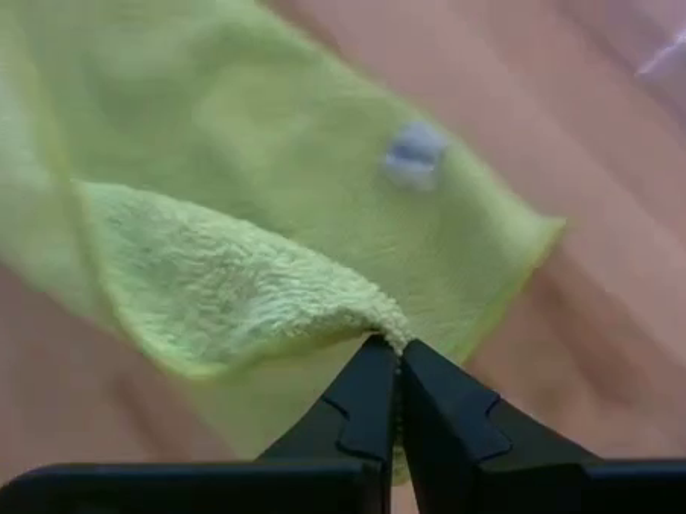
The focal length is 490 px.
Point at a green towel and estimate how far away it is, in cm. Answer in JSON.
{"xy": [207, 187], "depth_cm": 20.0}
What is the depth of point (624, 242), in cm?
18.9
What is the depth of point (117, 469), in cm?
3.5
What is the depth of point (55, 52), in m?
0.214
